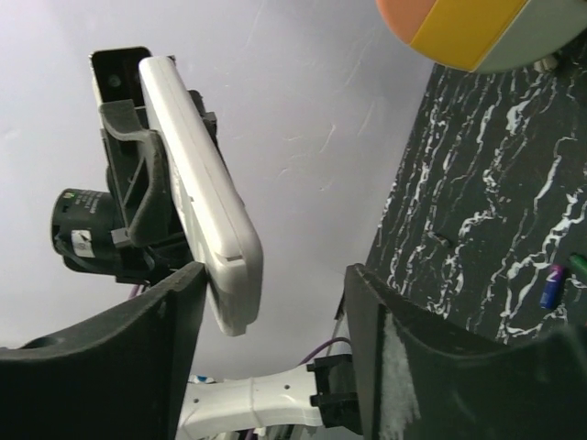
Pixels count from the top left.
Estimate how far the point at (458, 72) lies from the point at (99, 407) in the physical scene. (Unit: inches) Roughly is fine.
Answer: 27 inches
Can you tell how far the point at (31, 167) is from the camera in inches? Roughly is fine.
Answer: 26 inches
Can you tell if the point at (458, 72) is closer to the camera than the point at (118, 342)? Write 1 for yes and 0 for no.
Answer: 0
